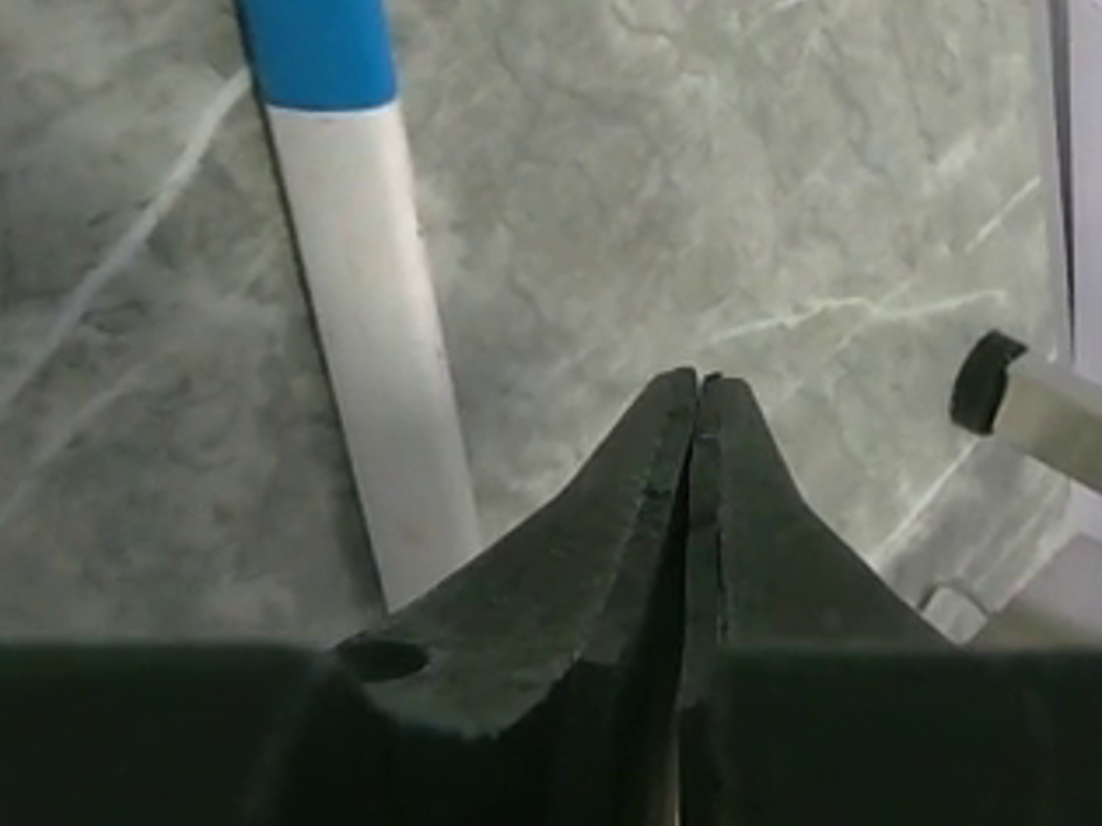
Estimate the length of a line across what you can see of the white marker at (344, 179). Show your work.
Actual size ≈ 1.3 cm
Edges: (284, 191), (411, 166)
Size in the image = √((411 − 284)² + (191 − 166)²) = 129 px
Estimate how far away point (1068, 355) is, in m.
0.424
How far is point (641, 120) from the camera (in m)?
0.181
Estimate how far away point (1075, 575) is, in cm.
30.7
